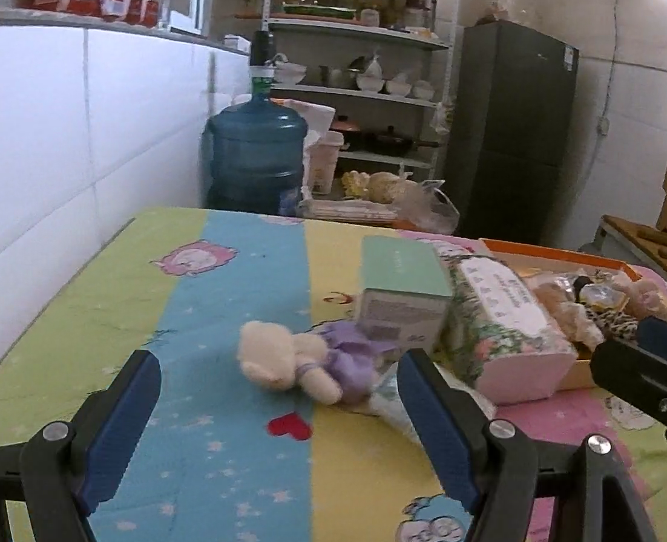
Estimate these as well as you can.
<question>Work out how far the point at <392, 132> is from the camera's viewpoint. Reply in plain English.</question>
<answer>Seen from the camera, the point at <392, 132> lies at a depth of 202cm.</answer>
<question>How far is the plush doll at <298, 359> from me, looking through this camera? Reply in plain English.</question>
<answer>In this image, the depth of the plush doll at <298, 359> is roughly 23cm.</answer>
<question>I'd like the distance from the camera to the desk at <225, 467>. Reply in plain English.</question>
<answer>The desk at <225, 467> lies at roughly 19cm from the camera.</answer>
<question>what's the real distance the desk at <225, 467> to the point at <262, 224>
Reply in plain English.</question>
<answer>Going straight from the desk at <225, 467> to the point at <262, 224> covers 34cm.</answer>
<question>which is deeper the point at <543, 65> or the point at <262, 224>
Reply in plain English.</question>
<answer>Of the point at <543, 65> and the point at <262, 224>, the one farther from the camera is the point at <543, 65>.</answer>
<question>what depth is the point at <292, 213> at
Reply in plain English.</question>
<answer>The point at <292, 213> lies at roughly 102cm from the camera.</answer>
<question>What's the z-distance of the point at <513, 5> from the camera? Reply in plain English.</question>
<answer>The depth of the point at <513, 5> is 163cm.</answer>
